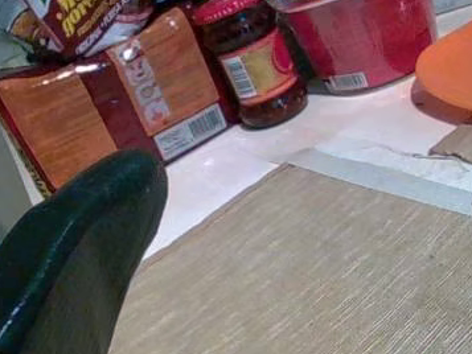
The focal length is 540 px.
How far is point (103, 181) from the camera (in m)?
0.08
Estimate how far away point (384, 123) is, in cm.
36.1
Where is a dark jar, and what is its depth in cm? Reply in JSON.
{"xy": [236, 21], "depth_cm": 39.6}
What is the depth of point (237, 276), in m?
0.27
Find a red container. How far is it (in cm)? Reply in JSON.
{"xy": [362, 31], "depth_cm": 38.5}
